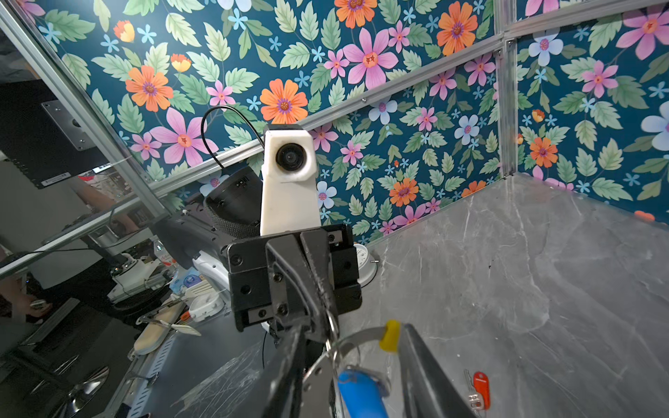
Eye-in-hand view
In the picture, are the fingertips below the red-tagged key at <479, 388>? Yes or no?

No.

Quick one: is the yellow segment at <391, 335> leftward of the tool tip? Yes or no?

No.

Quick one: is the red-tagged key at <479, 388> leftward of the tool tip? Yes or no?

No.

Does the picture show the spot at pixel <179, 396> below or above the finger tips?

Below.

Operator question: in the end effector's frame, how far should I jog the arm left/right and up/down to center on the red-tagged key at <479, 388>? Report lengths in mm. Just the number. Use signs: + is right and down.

[202, 321]

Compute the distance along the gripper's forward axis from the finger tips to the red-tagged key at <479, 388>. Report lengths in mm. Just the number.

140

